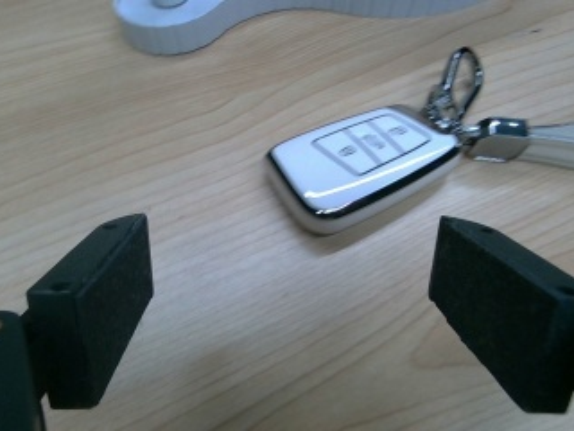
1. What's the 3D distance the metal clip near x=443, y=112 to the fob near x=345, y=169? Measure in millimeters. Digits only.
58
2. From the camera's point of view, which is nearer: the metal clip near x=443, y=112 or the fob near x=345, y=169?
fob
